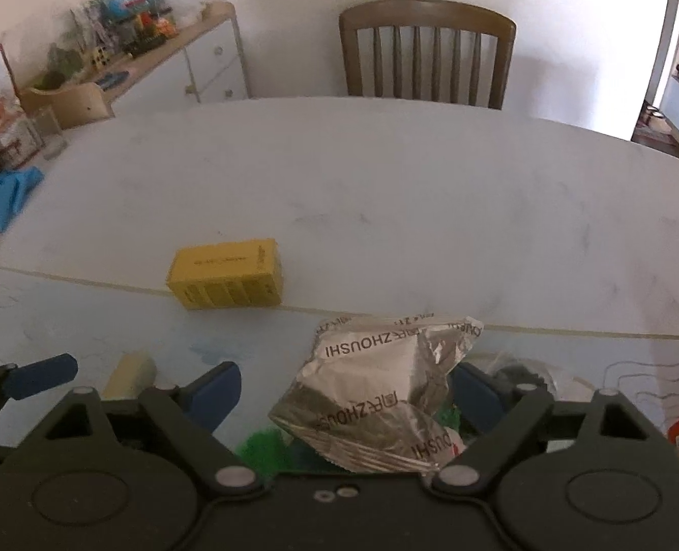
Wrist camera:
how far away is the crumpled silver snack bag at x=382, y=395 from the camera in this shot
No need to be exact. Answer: about 15 cm
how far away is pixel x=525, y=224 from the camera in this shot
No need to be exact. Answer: about 28 cm
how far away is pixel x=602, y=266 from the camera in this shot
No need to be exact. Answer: about 24 cm
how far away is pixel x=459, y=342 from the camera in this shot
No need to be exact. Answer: about 18 cm
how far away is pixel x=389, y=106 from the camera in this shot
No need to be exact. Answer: about 41 cm
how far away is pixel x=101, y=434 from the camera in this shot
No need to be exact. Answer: about 6 cm
